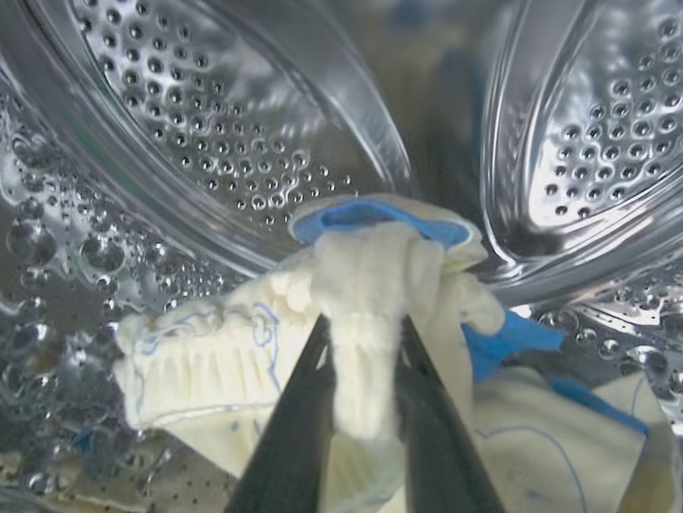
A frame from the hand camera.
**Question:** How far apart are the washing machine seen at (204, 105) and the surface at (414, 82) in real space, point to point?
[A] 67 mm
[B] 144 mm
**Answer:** [B] 144 mm

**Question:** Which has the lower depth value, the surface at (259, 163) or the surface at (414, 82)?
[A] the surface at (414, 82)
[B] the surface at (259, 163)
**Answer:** [A] the surface at (414, 82)

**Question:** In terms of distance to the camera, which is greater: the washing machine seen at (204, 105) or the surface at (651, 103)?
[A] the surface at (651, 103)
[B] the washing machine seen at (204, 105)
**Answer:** [B] the washing machine seen at (204, 105)

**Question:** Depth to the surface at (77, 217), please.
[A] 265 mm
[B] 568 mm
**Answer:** [A] 265 mm

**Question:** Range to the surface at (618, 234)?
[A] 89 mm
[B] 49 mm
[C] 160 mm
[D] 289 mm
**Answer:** [D] 289 mm

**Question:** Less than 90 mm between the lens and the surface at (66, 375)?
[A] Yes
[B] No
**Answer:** [B] No

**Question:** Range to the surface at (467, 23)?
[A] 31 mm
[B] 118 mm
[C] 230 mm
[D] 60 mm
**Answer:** [C] 230 mm

